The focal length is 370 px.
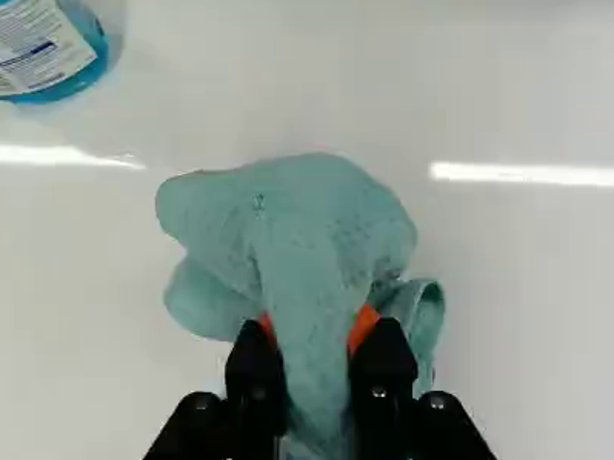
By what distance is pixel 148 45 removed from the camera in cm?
34.2

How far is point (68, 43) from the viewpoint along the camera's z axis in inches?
11.43

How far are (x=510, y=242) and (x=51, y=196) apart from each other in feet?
1.271

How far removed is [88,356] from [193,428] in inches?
8.98

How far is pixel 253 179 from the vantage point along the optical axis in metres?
0.136

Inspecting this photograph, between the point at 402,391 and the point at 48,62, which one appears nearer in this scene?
the point at 402,391

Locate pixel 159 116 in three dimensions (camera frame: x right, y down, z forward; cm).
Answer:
(-12.9, -9.9, 32.9)

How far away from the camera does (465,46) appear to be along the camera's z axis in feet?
1.097

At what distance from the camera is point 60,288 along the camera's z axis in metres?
0.302

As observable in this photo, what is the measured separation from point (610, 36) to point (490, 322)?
0.947 feet

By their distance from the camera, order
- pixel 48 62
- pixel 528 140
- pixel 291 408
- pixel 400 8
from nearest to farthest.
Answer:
pixel 291 408, pixel 48 62, pixel 528 140, pixel 400 8

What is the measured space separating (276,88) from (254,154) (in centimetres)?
6.4

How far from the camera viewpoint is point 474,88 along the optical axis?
12.87 inches

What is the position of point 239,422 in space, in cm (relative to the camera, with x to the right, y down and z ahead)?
(-2.1, 6.1, 11.4)

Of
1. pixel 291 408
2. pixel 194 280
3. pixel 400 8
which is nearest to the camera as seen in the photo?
pixel 291 408

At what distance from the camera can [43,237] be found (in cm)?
31.0

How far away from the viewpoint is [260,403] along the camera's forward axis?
117mm

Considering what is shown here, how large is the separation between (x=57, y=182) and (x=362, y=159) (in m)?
0.261

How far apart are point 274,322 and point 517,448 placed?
0.268 meters

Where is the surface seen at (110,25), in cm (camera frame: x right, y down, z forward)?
(-18.0, -18.7, 34.7)

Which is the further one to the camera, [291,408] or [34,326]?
[34,326]

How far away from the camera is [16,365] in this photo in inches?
11.42
